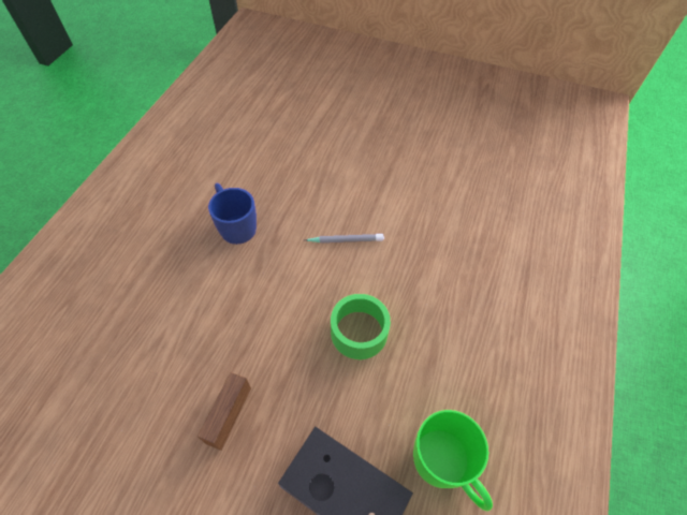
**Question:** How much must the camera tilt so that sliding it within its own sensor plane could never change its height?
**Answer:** Around 33 deg.

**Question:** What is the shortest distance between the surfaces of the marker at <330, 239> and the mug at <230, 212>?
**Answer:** Around 9 centimeters.

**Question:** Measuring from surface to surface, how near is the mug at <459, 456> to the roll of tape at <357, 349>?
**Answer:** Around 13 centimeters.

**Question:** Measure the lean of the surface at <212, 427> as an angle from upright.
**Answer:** Around 90 deg.

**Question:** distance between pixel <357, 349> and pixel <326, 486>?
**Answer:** Around 19 centimeters.

